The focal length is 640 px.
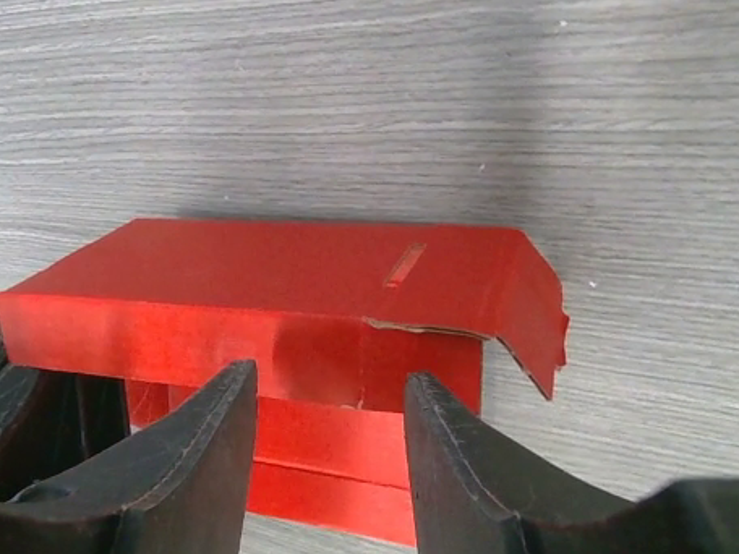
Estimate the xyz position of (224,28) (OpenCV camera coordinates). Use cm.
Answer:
(-5.6, -9.6, 24.6)

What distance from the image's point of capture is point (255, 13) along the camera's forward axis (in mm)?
240

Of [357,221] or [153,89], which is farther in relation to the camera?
[153,89]

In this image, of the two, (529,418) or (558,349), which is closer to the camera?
(558,349)

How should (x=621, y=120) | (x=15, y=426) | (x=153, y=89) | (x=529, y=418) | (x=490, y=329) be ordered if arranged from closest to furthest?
(x=490, y=329)
(x=15, y=426)
(x=621, y=120)
(x=529, y=418)
(x=153, y=89)

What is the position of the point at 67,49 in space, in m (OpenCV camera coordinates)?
(-0.135, -0.101, 0.279)

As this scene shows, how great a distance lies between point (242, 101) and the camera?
24.9cm

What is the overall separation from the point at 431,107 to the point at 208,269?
0.09 m

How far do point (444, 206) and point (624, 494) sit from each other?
0.12 m

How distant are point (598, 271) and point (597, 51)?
0.222 feet

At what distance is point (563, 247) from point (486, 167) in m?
0.04

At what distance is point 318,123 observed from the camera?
0.24 metres

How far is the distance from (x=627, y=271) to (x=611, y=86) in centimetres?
5.7

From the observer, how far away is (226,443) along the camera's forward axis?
0.11m

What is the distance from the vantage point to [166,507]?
0.07 meters

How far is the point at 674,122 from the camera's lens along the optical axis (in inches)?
7.60

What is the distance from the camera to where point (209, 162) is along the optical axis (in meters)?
0.26

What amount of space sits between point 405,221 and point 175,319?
0.10 meters

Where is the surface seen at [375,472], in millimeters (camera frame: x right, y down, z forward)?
(2, 71, 227)

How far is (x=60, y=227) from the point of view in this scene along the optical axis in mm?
303

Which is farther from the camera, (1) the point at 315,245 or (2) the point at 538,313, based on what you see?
(1) the point at 315,245

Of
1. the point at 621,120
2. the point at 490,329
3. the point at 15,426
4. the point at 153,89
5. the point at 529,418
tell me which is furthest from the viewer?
the point at 153,89

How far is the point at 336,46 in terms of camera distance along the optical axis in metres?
0.23
